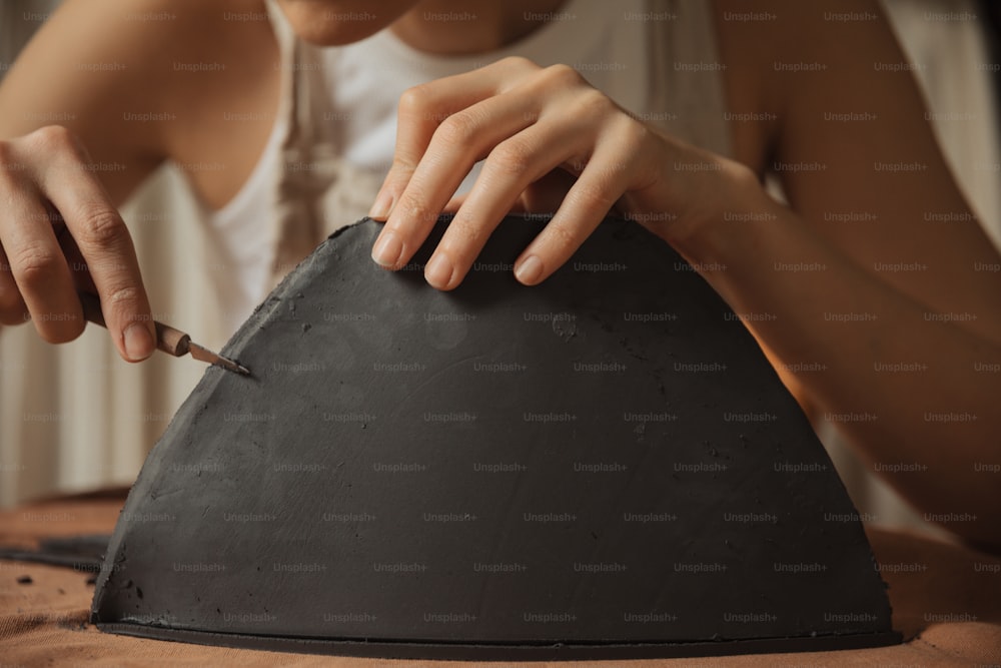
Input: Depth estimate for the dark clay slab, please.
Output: The estimated depth of the dark clay slab from the camera is 17.5 inches.
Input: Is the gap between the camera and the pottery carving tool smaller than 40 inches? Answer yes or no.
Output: yes
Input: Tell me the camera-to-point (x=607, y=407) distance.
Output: Seen from the camera, point (x=607, y=407) lies at a depth of 17.7 inches.
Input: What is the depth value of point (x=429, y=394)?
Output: Point (x=429, y=394) lies at roughly 17.6 inches from the camera.
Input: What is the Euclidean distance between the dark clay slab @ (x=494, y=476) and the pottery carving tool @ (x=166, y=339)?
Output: The real-world distance between the dark clay slab @ (x=494, y=476) and the pottery carving tool @ (x=166, y=339) is approximately 5.5 inches.
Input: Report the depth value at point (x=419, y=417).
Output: In camera coordinates, point (x=419, y=417) has a depth of 17.6 inches.
